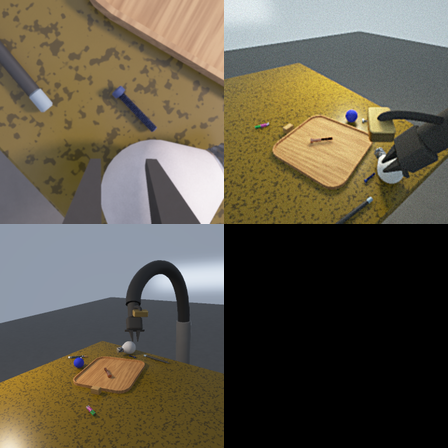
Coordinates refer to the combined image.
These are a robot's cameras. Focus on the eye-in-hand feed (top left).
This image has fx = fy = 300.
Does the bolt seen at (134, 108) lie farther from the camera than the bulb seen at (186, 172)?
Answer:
yes
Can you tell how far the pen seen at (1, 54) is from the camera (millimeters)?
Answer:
166 mm
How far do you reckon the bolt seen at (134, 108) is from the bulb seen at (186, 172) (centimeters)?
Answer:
5.6 cm
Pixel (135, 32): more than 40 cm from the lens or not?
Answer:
no
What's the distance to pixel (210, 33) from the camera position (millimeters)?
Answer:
189 mm
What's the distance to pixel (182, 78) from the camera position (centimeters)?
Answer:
19.1 cm
